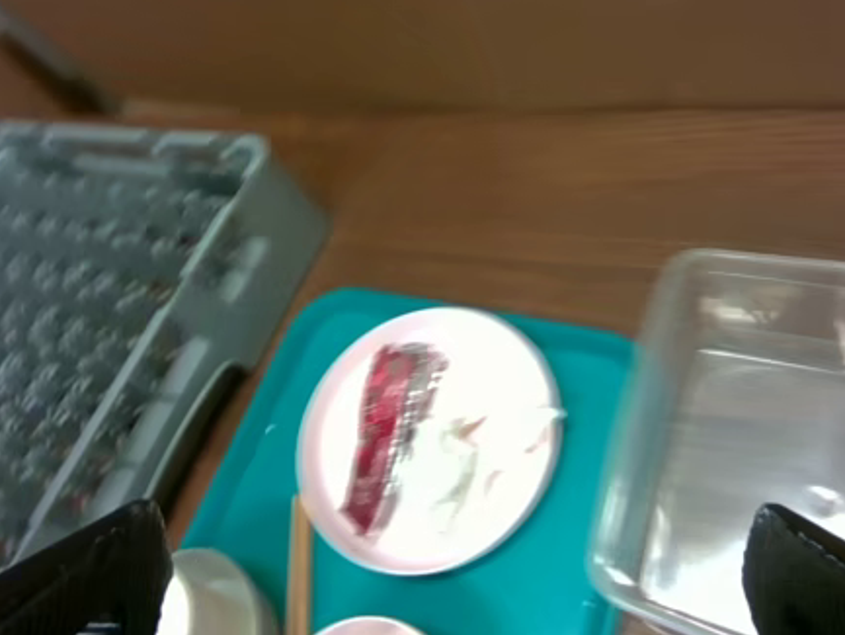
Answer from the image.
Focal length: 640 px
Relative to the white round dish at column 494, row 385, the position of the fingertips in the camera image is lower.
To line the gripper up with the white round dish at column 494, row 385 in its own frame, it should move 27 millimetres to the right and 164 millimetres down.
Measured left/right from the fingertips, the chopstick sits 110 millimetres to the left.
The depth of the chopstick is 443 millimetres.
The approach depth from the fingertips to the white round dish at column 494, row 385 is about 306 millimetres.
